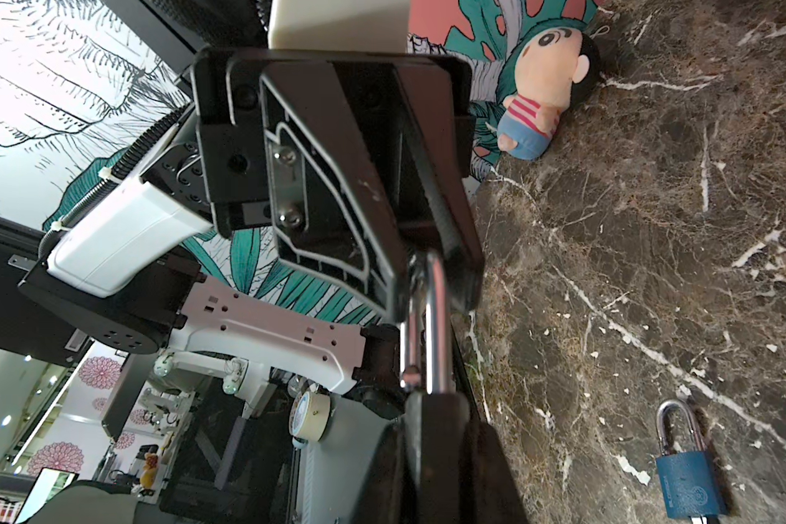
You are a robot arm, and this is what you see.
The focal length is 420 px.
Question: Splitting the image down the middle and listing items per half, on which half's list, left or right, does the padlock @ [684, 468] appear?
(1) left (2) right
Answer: (2) right

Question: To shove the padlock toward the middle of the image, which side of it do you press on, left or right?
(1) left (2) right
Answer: (2) right

